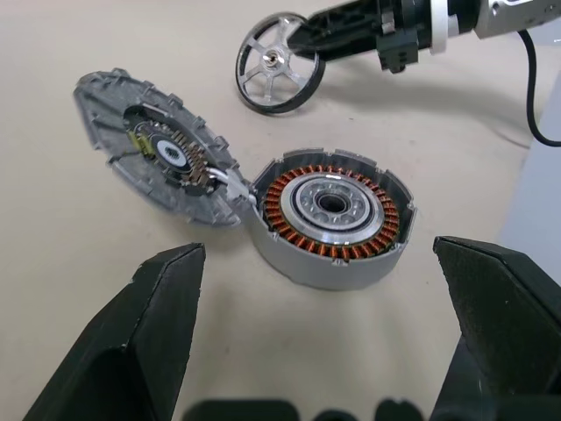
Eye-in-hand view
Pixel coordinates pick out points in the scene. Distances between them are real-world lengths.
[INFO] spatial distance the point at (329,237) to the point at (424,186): 10.4 cm.
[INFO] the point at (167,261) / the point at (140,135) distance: 8.3 cm.
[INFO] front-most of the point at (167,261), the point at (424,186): The point at (167,261).
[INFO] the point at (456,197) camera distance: 23.2 cm.
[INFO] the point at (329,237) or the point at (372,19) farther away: The point at (372,19).
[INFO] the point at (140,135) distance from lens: 14.4 cm.
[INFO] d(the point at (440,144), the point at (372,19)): 10.7 cm.
